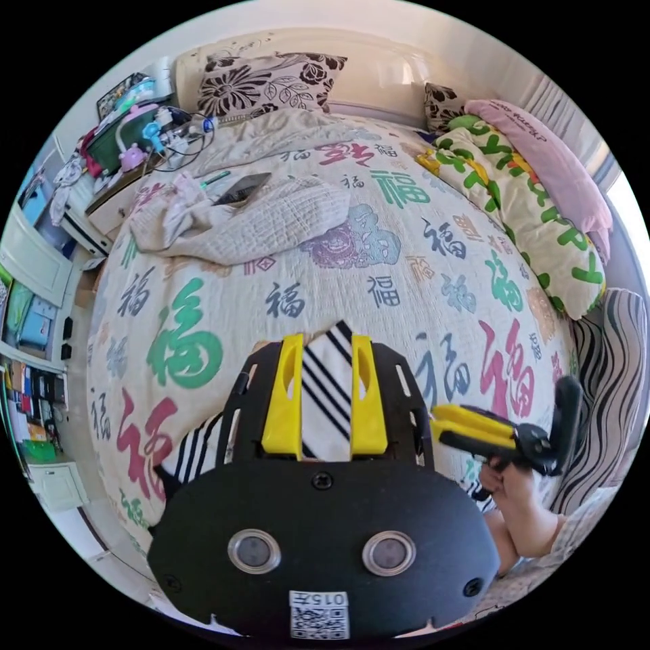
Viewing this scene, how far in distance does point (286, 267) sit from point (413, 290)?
0.20 meters

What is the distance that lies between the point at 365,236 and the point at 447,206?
0.29 metres

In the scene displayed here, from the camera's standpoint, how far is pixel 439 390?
236 mm

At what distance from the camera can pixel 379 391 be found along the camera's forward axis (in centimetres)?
8.1

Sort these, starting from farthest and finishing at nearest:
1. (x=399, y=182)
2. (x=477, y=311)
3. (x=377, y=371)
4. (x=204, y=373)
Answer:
(x=399, y=182) > (x=477, y=311) > (x=204, y=373) > (x=377, y=371)

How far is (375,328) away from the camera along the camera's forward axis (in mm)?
258

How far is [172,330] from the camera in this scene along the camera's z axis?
0.23 metres

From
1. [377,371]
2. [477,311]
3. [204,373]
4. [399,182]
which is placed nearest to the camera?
[377,371]

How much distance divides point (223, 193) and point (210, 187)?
64 millimetres

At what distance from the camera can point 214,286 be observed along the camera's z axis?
25.9 cm

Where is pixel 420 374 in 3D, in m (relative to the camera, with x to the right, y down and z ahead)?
(0.129, 0.060, 0.242)

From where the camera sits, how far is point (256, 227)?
0.794 ft

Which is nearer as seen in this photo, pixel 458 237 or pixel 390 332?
pixel 390 332

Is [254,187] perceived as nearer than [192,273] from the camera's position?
No

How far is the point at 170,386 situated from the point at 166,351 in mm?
53

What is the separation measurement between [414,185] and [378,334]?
0.42m

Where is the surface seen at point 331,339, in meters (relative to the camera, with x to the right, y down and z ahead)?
(0.005, 0.011, 0.250)

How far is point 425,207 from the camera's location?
0.35 m

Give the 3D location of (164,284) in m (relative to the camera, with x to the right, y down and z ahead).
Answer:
(-0.284, -0.082, 0.252)

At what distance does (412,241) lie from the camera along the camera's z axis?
1.020ft

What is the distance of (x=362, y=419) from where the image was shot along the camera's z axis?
0.07 m

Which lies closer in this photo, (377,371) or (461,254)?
(377,371)

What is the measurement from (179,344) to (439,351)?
38.0cm
